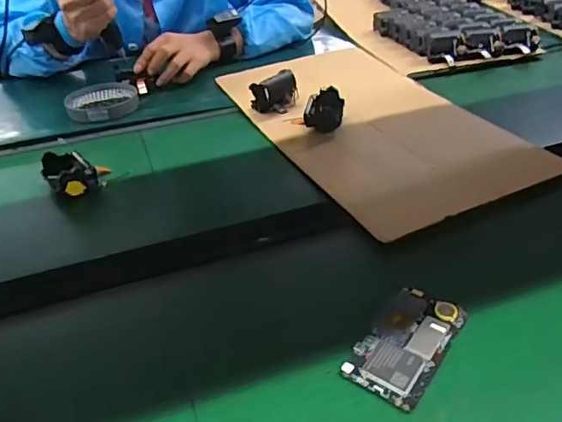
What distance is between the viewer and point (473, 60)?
0.93 metres

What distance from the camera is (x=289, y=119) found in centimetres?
78.4

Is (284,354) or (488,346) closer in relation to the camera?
(488,346)

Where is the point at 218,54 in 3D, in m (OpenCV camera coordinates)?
(-0.120, -0.300, 0.989)

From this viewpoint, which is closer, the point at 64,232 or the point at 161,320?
the point at 161,320

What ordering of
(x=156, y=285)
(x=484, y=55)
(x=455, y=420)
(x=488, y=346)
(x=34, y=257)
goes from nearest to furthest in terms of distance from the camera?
(x=455, y=420) → (x=488, y=346) → (x=156, y=285) → (x=34, y=257) → (x=484, y=55)

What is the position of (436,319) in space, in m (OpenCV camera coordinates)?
(0.141, 0.098, 0.458)

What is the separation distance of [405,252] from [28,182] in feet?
1.79

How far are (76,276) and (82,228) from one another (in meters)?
0.09

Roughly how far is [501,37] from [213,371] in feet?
2.54

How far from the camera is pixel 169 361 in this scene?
0.66 m

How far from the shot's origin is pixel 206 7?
1.07 metres

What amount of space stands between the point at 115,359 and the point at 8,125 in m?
0.43

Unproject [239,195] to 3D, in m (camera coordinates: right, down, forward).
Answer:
(-0.080, -0.030, 0.988)

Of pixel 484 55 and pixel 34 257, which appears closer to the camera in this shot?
pixel 34 257

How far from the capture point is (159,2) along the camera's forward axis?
102.3 cm

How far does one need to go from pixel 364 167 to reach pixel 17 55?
66.7cm

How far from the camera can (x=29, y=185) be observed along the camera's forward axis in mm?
752

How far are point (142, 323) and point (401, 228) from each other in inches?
13.56

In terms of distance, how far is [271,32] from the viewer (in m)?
1.03

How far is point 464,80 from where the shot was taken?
975 millimetres

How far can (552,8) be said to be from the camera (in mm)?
1095

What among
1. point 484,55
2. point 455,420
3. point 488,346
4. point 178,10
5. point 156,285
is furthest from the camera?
point 178,10
